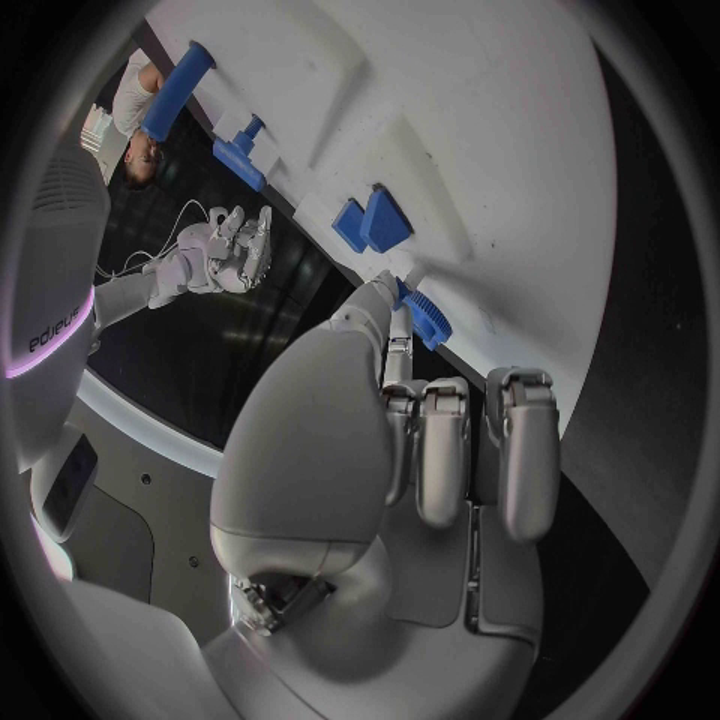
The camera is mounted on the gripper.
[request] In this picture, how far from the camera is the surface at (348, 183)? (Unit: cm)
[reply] 8.8 cm
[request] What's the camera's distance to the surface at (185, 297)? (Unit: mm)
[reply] 996 mm
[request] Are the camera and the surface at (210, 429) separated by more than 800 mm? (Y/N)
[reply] Y
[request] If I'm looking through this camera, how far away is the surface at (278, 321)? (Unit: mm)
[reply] 1299 mm
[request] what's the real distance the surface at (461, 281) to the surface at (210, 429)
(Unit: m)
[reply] 1.874 m
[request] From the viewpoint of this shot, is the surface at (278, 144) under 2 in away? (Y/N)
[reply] N
